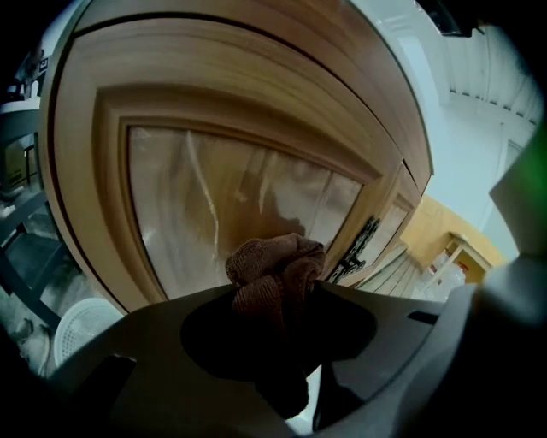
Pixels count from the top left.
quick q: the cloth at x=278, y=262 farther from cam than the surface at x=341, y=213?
No

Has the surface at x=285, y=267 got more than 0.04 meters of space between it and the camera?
Yes

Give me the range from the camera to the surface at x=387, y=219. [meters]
0.168 meters

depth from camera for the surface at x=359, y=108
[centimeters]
5.9 centimeters

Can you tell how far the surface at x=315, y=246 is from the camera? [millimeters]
99 millimeters

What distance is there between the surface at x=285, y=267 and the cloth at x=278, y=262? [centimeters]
0.6 centimeters

